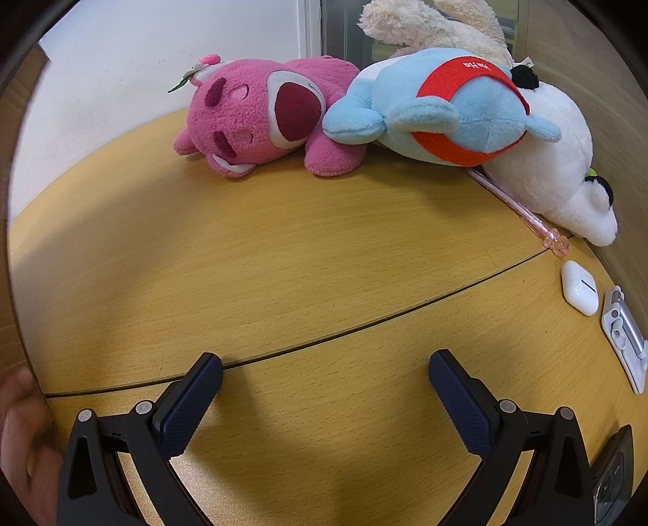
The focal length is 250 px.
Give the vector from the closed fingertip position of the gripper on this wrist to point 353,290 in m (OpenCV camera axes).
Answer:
(0.016, -0.031, 0.011)

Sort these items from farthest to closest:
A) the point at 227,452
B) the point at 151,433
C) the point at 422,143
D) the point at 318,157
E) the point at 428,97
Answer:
the point at 318,157 → the point at 422,143 → the point at 428,97 → the point at 227,452 → the point at 151,433

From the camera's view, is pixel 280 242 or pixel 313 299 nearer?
pixel 313 299

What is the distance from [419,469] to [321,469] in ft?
0.145

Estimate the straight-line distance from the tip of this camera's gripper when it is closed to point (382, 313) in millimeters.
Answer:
36

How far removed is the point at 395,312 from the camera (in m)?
0.132

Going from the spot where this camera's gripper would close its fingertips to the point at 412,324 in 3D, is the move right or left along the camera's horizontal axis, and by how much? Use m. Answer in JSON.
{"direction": "right", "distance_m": 0.046}

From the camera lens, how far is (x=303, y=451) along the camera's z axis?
3.56 inches

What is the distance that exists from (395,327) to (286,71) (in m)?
0.255

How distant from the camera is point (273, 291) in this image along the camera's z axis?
14.2 centimetres

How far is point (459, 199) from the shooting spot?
196 mm

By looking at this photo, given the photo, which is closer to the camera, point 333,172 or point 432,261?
point 432,261

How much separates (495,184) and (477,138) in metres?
0.106

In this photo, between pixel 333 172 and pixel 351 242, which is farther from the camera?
pixel 333 172

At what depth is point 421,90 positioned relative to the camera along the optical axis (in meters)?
0.118

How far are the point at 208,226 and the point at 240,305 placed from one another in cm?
8.5

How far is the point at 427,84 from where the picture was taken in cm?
11.3

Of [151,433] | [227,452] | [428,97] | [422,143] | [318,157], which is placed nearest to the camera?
[151,433]

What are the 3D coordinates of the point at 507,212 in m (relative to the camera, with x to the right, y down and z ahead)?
(0.179, -0.067, 0.188)

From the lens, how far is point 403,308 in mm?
133

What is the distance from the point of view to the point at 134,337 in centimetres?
12.3

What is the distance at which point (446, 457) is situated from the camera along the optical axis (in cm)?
8.3

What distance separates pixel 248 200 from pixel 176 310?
0.111m

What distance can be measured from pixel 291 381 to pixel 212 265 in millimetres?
95

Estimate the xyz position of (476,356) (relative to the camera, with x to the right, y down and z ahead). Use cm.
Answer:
(8.2, 4.1, 11.2)

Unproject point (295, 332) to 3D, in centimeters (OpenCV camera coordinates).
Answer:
(-1.5, 2.7, 12.6)

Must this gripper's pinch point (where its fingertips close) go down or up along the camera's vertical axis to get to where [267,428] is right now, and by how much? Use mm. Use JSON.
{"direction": "down", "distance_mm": 31}
